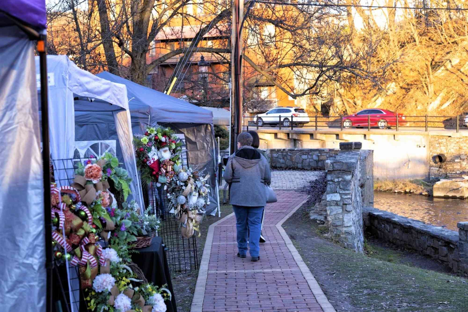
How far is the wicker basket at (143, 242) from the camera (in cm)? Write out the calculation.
Edges: (131, 244), (151, 242)
Physical size ≈ 16.9 cm
Size in pixels = sqrt((151 - 131)^2 + (244 - 242)^2) = 20 px
Focal length ≈ 510 px
Distance = focal length * physical size / size in pixels = 510 * 16.9 / 20 = 430.9 cm
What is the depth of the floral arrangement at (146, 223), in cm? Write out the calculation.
Edges: (138, 208), (138, 235)
Physical size ≈ 24.7 cm
Size in pixels = 235 - 208 = 27 px
Distance = focal length * physical size / size in pixels = 510 * 24.7 / 27 = 466.6 cm
